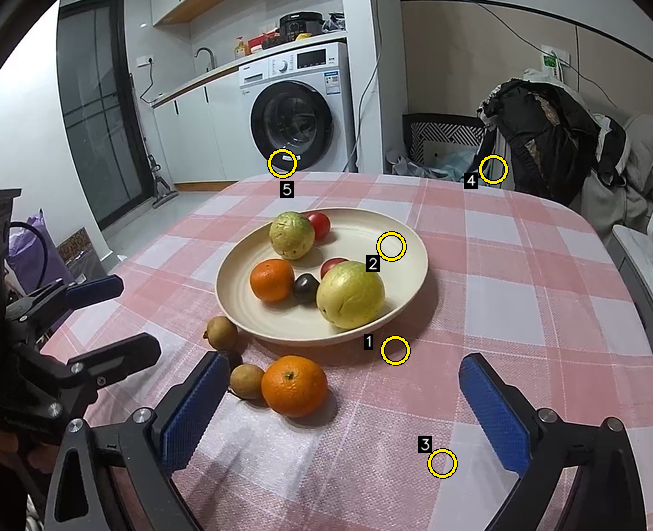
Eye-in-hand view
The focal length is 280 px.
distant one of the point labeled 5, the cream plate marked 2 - The point labeled 5
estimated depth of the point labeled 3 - 5in
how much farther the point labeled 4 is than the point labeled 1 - 33in
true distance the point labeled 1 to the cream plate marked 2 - 5in
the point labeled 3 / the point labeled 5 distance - 55in
